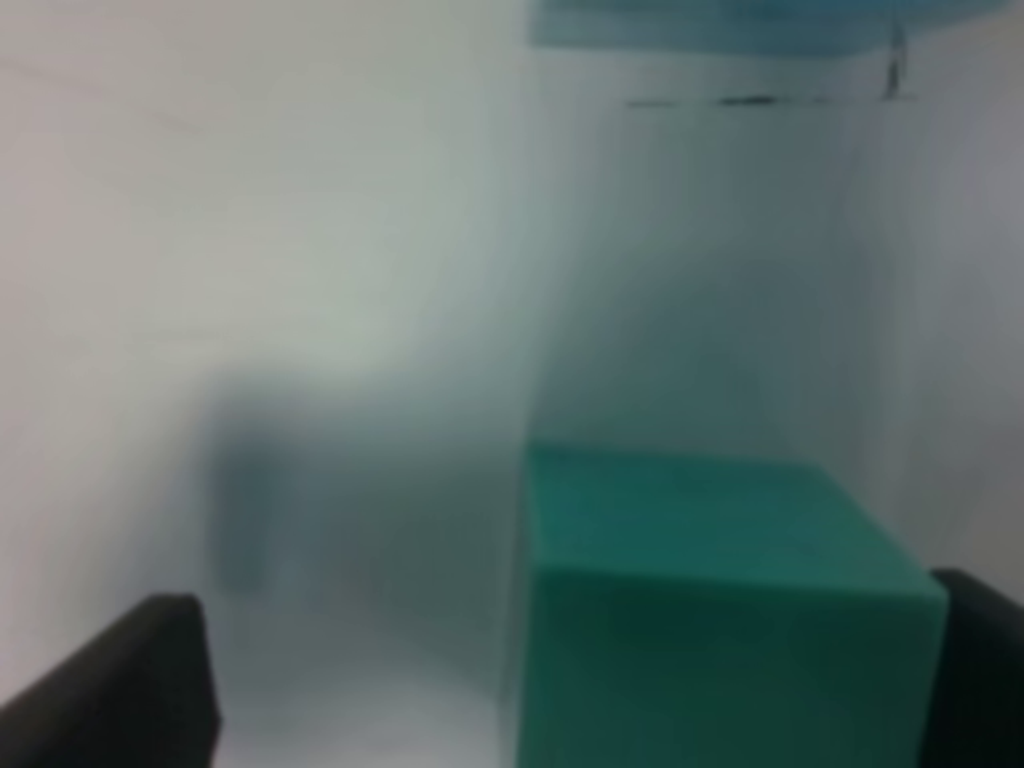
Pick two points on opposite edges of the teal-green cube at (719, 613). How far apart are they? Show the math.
Physical size ≈ 4.1 cm
Opposite edges: (531, 606), (945, 622)
Size in pixels = √((945 − 531)² + (622 − 606)²) = 414 px
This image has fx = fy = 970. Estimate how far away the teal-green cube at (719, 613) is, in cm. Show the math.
Distance = focal length × physical size ÷ size in pixels = 970 × 4.1 ÷ 414 = 9.6 cm
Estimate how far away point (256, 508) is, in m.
0.13
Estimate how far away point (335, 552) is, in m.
0.13
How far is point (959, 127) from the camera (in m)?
0.12
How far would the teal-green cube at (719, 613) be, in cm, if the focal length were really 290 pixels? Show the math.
Distance = focal length × physical size ÷ size in pixels = 290 × 4.1 ÷ 414 = 2.9 cm
